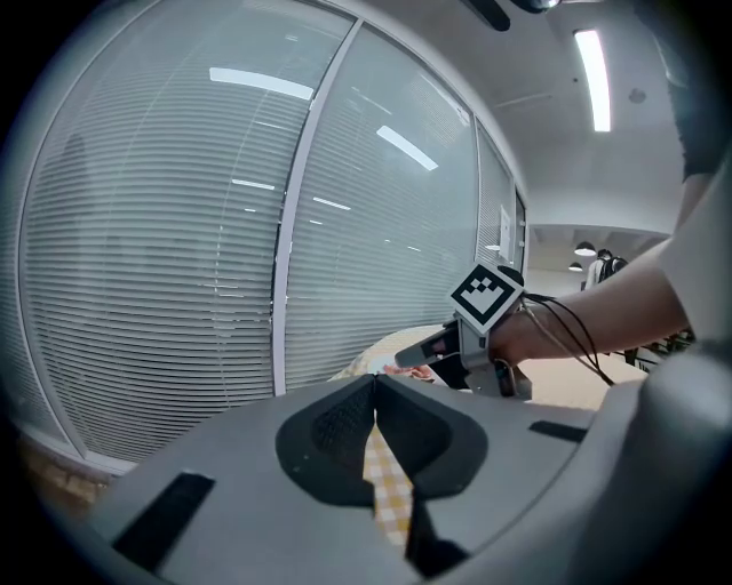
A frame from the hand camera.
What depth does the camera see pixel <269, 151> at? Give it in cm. 36 centimetres.
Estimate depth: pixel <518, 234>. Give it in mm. 2102 millimetres.
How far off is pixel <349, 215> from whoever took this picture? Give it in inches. 21 inches.
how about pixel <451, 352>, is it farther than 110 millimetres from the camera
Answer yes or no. Yes.
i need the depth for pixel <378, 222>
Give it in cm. 60 centimetres.
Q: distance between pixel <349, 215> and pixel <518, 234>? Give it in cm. 291 centimetres.
